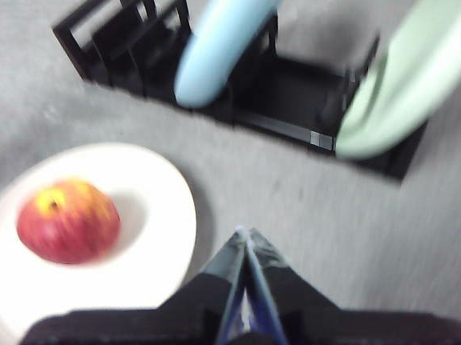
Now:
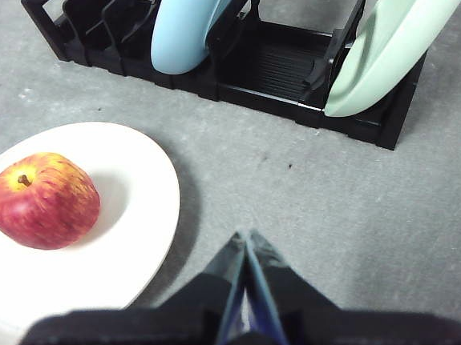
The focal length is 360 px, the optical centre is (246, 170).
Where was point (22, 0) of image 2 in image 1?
[52, 26]
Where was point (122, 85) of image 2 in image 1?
[143, 109]
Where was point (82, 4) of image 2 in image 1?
[110, 32]
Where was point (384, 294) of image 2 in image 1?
hidden
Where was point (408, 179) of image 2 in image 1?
[414, 213]
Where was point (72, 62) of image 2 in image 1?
[96, 84]
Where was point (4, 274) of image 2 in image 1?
[26, 288]
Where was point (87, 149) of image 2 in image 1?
[109, 170]
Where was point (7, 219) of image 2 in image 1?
[37, 241]
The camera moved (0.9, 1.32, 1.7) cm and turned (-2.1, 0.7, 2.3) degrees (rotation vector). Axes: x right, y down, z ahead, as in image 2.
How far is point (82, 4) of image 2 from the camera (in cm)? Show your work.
Match in image 1: (110, 32)
Lens distortion: small
Without the rotation = (110, 32) rotated by (2.1, -0.7, -2.3) degrees = (97, 22)
Disparity in y = 22 - 4 = 18 px
Pixels from centre = 22 - 170 = -148 px
Depth = (focal length × move down - pixels from centre × move ahead) / disparity = (360 × 1.32 - (-148) × 1.7) / 18 = (475.2 - (-251.6)) / 18 = 726.8 / 18 = 40.4 cm
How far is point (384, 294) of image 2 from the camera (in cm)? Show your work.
Match in image 1: hidden, so can't triangulate
Depth by eye ≈ 25.7 cm
